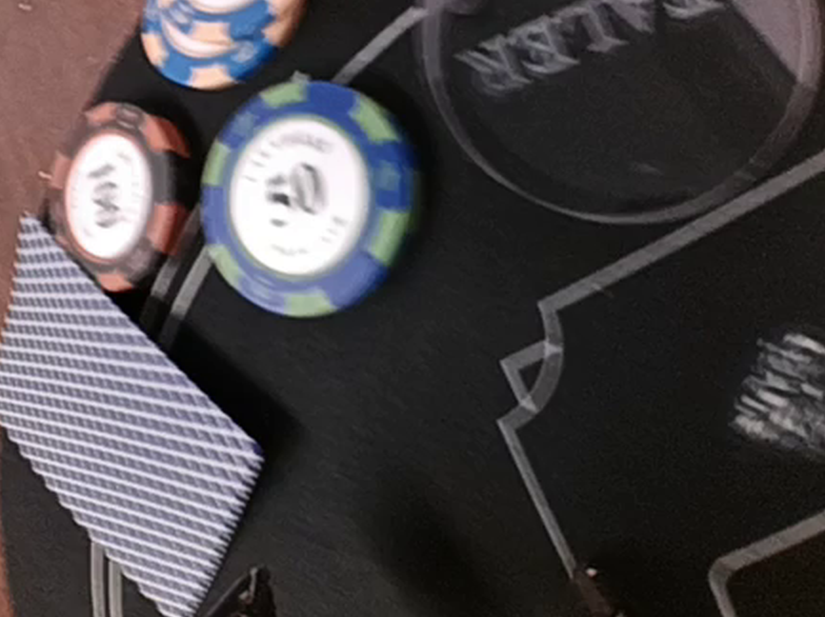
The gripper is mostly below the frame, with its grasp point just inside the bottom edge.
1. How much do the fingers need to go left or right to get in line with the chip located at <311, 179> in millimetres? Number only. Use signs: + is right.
-19
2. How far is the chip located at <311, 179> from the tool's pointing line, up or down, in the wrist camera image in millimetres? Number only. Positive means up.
57
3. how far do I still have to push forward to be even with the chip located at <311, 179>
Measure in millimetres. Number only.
39
